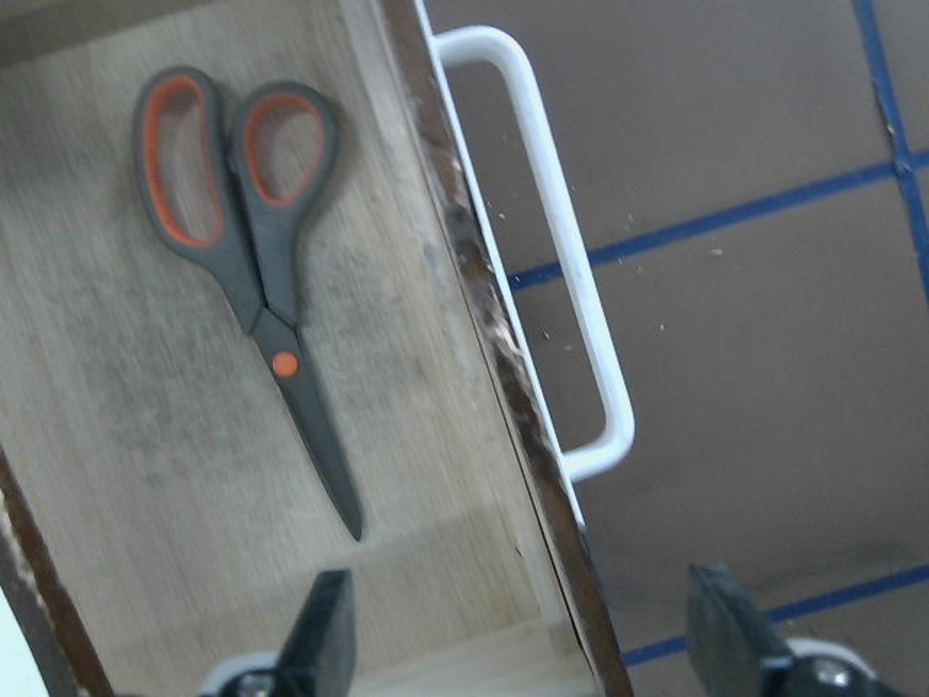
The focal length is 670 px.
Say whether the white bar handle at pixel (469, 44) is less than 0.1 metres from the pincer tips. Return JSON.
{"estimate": false}
